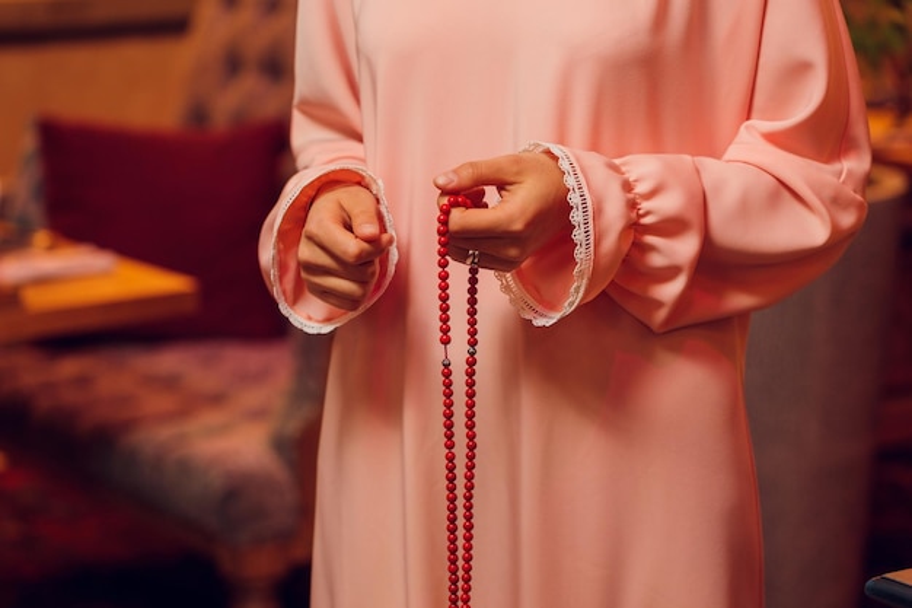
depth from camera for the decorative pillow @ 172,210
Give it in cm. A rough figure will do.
396cm

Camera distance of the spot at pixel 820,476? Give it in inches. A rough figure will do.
118in

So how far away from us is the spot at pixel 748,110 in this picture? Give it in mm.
1928mm

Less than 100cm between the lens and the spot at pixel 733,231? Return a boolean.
False

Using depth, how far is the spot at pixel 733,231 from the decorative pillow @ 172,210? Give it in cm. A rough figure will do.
220cm

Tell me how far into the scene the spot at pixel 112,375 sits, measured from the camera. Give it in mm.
3760mm

